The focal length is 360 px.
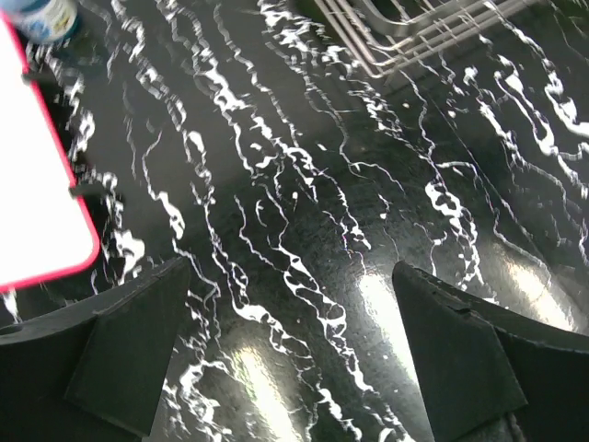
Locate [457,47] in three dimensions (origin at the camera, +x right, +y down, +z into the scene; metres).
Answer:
(0.181, -0.198, 0.397)

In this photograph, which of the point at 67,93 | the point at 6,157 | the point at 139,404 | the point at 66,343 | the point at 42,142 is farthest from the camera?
the point at 67,93

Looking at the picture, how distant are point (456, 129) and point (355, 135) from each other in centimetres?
10.6

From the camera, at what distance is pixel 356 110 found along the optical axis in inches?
15.12

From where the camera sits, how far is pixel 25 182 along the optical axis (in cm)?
32.5

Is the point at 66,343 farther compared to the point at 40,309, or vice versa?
the point at 40,309

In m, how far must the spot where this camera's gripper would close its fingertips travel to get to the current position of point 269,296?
0.201

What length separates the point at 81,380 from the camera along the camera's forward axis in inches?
2.97

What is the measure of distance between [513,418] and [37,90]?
0.473m

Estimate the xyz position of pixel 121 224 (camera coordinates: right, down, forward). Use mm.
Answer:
(-179, 0, 365)

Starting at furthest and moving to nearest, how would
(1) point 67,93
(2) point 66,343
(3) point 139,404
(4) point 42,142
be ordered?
(1) point 67,93 > (4) point 42,142 > (3) point 139,404 > (2) point 66,343

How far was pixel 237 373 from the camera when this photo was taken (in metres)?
0.327

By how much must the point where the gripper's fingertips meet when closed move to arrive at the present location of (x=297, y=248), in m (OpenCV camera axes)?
(0.004, 0.004, 0.203)

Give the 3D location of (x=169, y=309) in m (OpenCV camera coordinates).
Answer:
(-0.045, 0.031, 0.128)

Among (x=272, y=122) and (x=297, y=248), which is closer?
(x=297, y=248)

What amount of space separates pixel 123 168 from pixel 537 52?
46.8 cm

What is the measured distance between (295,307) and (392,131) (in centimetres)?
20.7

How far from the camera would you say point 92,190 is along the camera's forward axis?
1.144ft

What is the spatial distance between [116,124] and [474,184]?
385 mm

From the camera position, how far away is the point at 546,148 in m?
0.366

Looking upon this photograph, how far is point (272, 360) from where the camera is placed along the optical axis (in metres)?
0.329

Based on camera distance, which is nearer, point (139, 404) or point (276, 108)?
point (139, 404)

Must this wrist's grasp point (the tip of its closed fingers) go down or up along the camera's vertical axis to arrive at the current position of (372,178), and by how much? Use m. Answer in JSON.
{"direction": "up", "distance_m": 0.066}

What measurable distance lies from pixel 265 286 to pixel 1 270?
216 millimetres

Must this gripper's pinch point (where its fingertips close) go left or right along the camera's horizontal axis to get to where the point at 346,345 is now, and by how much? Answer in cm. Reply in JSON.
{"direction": "right", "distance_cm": 4.9}

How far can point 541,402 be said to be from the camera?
0.062 meters

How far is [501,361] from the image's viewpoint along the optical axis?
74 millimetres
